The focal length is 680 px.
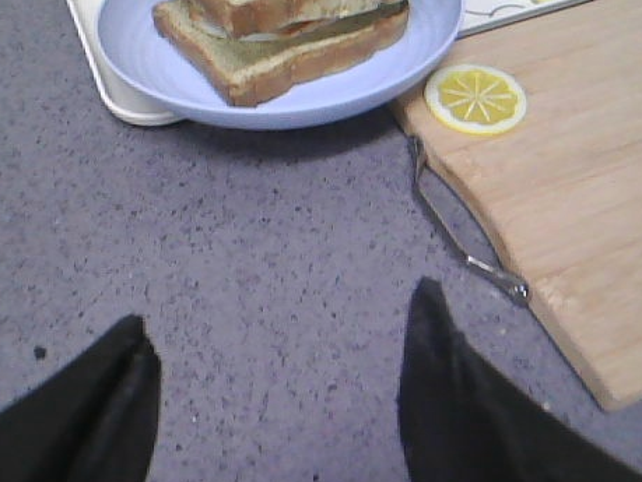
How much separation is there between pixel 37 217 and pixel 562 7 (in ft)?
1.188

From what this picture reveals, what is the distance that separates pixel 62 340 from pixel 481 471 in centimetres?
28.0

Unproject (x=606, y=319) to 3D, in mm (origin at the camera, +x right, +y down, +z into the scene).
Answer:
(130, 35, 323)

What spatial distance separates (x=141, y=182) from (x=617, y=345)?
0.257m

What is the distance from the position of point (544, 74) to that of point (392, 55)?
0.304 feet

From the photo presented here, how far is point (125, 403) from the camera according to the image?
0.318 ft

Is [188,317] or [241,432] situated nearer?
[241,432]

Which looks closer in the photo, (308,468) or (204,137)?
(308,468)

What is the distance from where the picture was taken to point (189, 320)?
0.335 metres

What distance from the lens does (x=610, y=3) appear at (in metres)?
0.459

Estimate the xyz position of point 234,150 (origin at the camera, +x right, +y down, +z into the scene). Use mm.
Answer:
(-51, -54, 402)

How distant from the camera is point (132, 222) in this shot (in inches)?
14.56

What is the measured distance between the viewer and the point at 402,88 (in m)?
0.370

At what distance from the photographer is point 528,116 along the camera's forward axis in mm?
398

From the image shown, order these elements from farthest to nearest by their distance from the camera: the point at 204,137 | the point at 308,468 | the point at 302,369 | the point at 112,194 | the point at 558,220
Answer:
the point at 204,137 → the point at 112,194 → the point at 558,220 → the point at 302,369 → the point at 308,468

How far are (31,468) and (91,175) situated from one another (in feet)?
1.110

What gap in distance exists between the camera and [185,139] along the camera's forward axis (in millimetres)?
407

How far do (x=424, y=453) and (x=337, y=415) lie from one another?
0.673 feet

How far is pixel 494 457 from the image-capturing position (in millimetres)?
86

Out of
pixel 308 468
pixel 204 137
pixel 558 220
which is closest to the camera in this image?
pixel 308 468

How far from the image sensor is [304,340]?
1.084 ft

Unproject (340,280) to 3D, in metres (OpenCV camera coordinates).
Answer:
(0.010, 0.020, 0.351)

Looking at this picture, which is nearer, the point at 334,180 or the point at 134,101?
the point at 334,180
